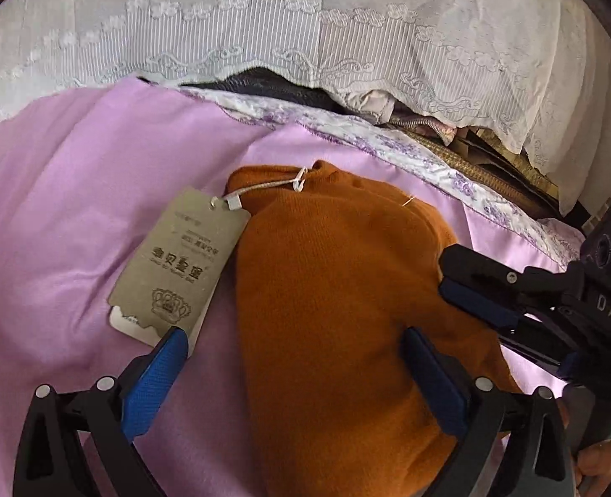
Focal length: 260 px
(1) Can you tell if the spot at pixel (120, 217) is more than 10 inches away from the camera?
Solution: Nope.
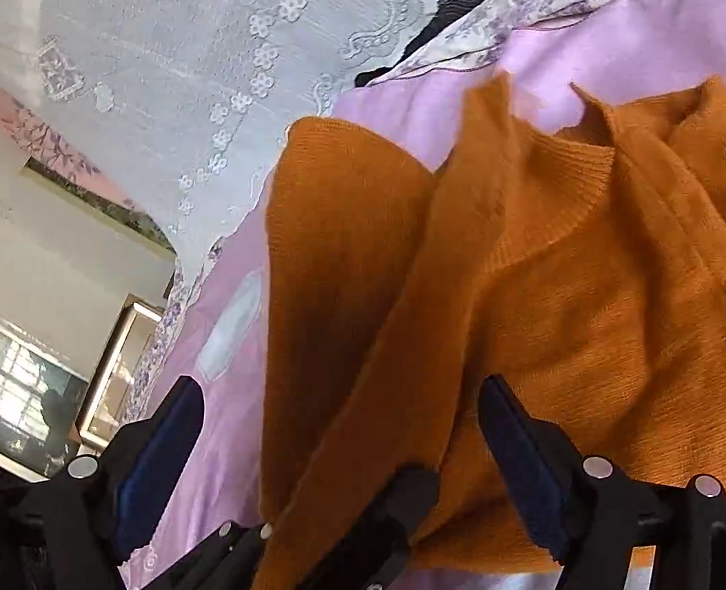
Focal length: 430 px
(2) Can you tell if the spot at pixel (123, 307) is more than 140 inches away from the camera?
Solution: Nope.
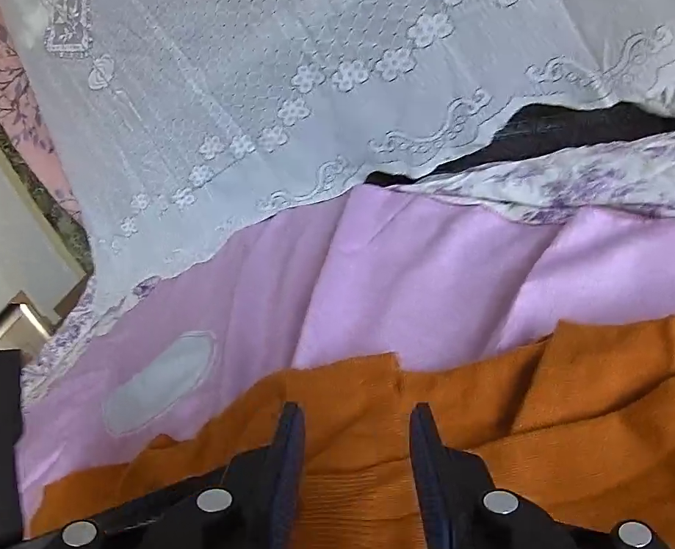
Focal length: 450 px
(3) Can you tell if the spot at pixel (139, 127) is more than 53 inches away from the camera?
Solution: Nope.
